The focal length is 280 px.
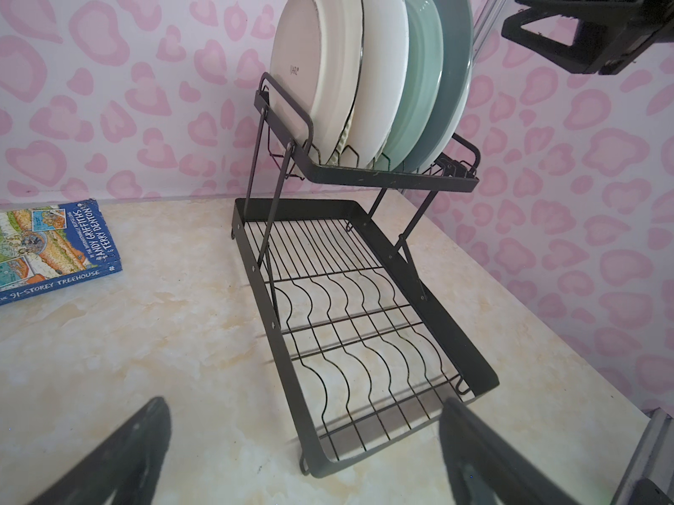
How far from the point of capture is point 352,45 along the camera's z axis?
23.3 cm

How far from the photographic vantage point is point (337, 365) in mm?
412

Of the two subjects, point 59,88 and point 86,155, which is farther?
point 86,155

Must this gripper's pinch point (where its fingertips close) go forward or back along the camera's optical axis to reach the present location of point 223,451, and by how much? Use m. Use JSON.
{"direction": "forward", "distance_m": 0.196}

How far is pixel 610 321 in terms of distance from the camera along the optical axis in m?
0.669

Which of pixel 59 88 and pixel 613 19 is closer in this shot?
pixel 613 19

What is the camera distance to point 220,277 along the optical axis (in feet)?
1.466

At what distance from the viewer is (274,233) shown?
0.568 meters

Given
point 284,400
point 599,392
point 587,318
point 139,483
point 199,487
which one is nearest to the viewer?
point 139,483

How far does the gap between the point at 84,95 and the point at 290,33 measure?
354 millimetres

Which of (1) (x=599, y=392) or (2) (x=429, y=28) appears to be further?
(1) (x=599, y=392)

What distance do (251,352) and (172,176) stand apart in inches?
15.25

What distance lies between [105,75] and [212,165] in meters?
0.219

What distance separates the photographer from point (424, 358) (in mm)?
485

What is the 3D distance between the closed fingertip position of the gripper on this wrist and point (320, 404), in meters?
0.304

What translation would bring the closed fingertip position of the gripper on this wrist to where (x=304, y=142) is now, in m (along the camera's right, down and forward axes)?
(-0.021, -0.154, 0.189)

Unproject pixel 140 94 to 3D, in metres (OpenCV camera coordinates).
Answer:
(-0.328, -0.247, 0.431)

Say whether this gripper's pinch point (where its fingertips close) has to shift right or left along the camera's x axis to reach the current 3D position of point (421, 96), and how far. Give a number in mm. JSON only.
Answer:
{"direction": "right", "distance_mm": 93}

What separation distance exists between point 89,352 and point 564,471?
0.645 meters

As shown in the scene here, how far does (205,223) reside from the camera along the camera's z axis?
52.3cm

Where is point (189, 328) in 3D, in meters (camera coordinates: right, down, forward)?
(-0.205, 0.098, 0.367)

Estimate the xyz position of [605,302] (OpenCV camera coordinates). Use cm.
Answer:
(55.2, 9.7, 67.0)

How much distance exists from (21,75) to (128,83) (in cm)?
12.9

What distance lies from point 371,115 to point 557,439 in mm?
527

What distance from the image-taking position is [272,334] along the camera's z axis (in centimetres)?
35.5

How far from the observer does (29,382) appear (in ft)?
0.849

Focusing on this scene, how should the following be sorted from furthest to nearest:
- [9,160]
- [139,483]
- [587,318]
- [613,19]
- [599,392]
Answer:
1. [587,318]
2. [599,392]
3. [9,160]
4. [613,19]
5. [139,483]
